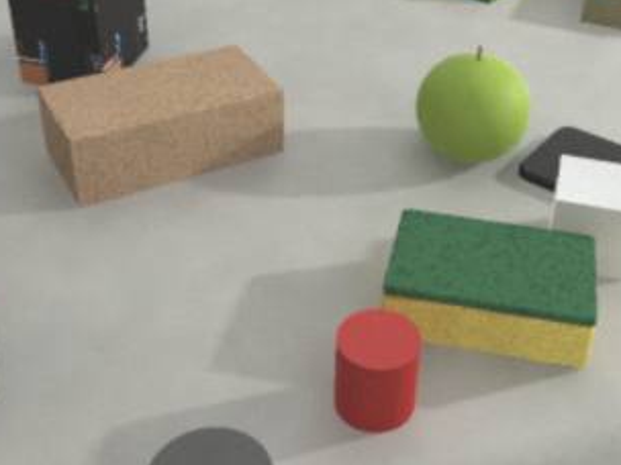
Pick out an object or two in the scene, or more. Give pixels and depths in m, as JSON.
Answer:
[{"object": "box", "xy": [160, 123], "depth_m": 0.575}]

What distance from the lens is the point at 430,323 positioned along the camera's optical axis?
0.483m

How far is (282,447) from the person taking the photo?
17.35 inches

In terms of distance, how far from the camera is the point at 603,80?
0.722 metres

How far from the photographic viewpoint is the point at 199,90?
602 millimetres

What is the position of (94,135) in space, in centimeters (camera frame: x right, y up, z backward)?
(-12.6, 5.8, -55.8)

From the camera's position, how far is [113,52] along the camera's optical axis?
0.690m

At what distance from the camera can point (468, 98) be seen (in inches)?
22.83

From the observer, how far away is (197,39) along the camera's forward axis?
2.513ft

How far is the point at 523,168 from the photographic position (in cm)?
60.8
